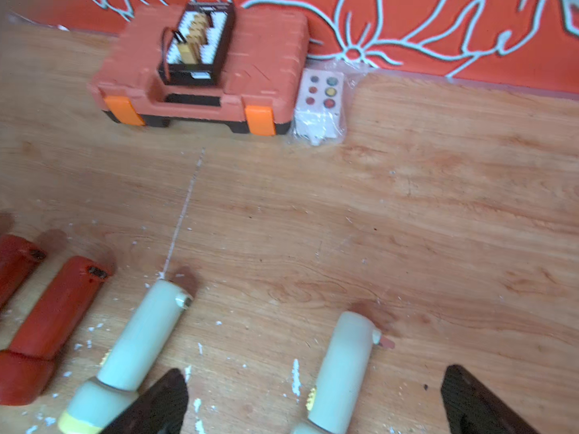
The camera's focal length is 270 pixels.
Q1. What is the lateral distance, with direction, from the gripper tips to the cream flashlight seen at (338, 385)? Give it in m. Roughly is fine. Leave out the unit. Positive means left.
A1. -0.02

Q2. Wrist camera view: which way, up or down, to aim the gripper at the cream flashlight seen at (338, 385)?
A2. down

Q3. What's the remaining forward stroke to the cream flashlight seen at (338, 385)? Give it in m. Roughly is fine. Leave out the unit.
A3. 0.08

